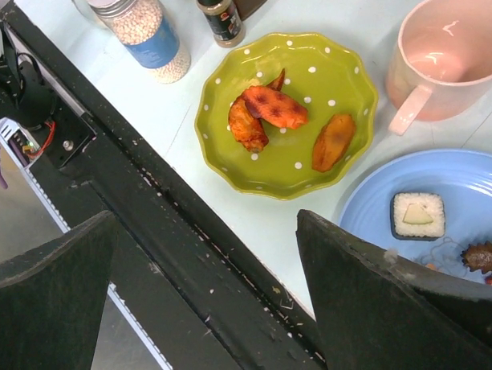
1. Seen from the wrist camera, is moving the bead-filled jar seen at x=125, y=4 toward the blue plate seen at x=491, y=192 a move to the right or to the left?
Right
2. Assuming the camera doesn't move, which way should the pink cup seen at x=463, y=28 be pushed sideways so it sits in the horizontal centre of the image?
Left
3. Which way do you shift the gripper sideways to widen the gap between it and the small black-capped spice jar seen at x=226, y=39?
Left
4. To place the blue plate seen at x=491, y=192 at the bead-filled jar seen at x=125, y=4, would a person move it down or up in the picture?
Up
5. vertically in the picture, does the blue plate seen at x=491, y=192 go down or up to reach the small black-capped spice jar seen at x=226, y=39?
Up
